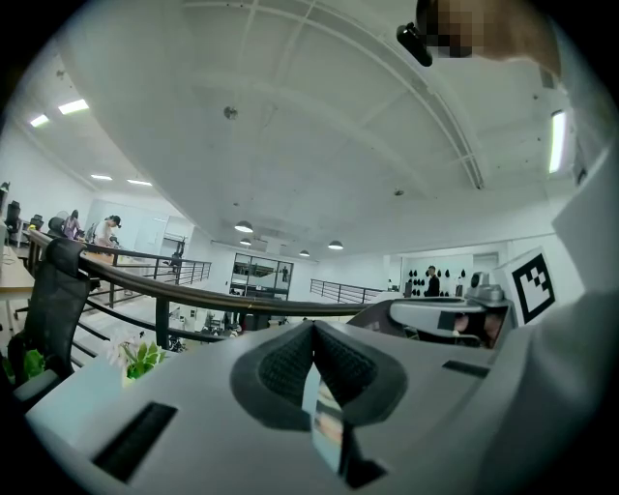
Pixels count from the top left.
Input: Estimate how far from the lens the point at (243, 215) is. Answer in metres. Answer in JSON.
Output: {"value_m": 5.370}
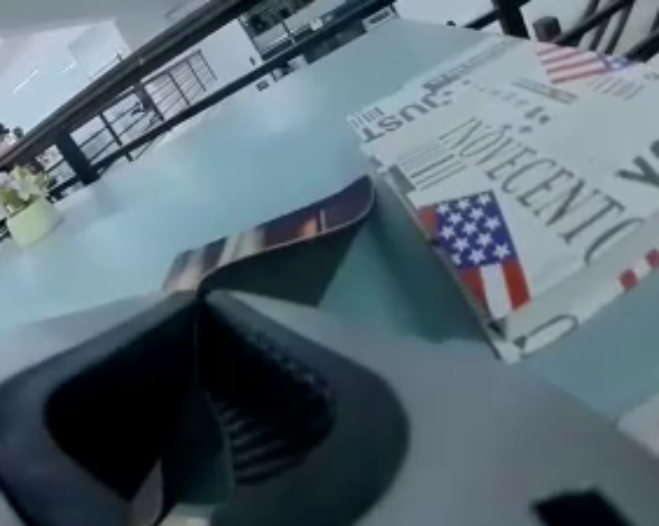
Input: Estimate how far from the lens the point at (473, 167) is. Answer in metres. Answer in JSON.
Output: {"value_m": 0.199}
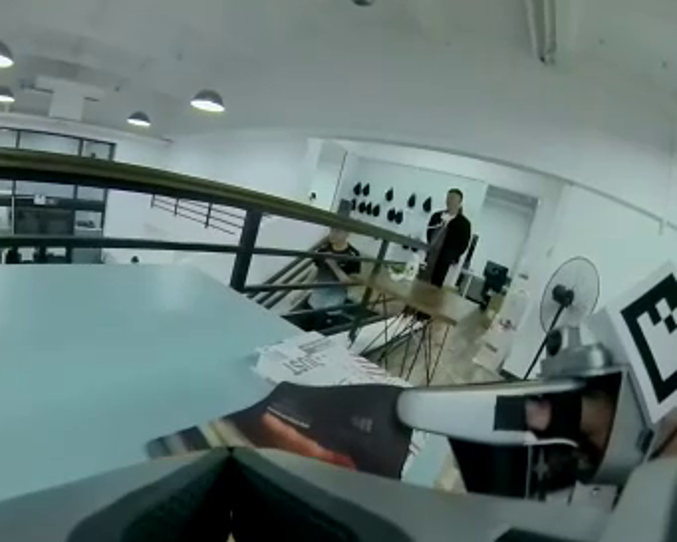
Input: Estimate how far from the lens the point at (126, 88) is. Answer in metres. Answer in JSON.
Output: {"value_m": 4.832}
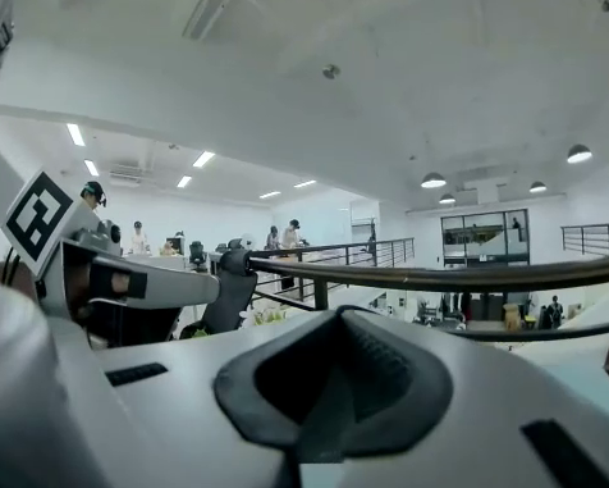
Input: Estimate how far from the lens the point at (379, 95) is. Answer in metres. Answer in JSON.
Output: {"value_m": 2.435}
